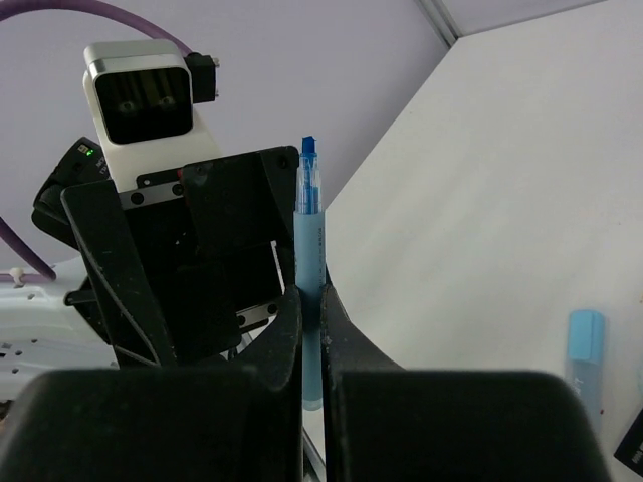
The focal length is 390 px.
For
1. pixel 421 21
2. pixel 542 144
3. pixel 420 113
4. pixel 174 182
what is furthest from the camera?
pixel 421 21

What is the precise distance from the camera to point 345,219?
2.260ft

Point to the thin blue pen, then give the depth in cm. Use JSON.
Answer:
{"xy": [308, 221], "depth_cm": 13.1}

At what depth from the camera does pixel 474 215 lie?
18.92 inches

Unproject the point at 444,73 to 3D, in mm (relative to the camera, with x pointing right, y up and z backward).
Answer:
(237, 319, -739)

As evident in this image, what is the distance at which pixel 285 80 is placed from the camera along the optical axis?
72.1cm

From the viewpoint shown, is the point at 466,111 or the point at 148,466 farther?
the point at 466,111

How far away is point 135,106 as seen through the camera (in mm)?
183

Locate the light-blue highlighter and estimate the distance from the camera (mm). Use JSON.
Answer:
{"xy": [586, 351], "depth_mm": 296}

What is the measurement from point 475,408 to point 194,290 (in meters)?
0.181

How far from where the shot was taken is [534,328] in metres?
0.349

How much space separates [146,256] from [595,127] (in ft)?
1.560

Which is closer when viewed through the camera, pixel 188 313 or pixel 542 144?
pixel 188 313

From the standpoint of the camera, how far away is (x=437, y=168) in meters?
0.587

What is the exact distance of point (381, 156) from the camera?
2.377ft

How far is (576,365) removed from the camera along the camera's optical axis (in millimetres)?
298

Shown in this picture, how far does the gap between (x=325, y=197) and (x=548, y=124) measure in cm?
43.4

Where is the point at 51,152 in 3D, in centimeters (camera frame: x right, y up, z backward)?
(-41.0, 13.8, -59.5)

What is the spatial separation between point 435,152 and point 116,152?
0.519 meters
